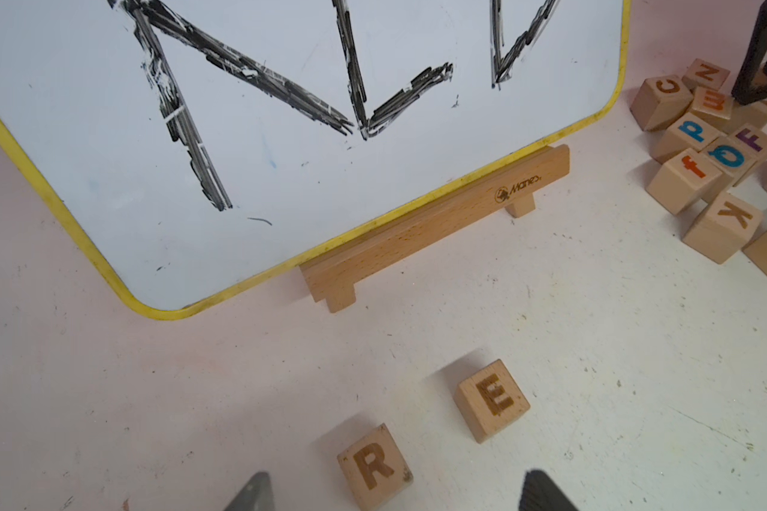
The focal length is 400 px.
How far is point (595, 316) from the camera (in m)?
0.271
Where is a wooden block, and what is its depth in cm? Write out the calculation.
Location: (373, 464)
Endpoints: (348, 484), (401, 455)
Size in the image = sqrt((401 - 348)^2 + (484 - 455)^2) = 60 px
Real size ≈ 2.9 cm
Distance from the camera = focal length * real size / size in the image = 400 * 2.9 / 60 = 19.3 cm
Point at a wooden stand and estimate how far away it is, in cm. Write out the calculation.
Location: (505, 190)
Endpoints: (311, 292), (569, 165)
Size in the image = sqrt((569 - 311)^2 + (292 - 165)^2) = 288 px
Real size ≈ 18.5 cm
Distance from the camera = focal length * real size / size in the image = 400 * 18.5 / 288 = 25.7 cm
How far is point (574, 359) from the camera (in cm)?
25.7
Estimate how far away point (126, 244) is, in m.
0.196
